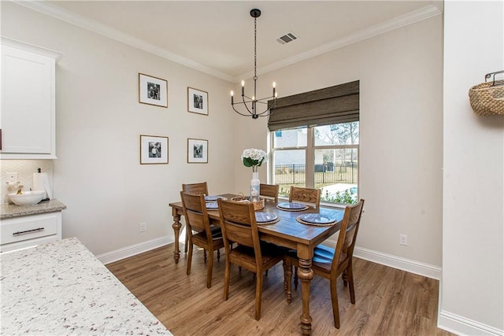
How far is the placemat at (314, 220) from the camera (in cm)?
204.7
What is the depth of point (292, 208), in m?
2.496
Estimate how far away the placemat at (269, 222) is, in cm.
199.6
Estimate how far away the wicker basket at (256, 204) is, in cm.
267.2
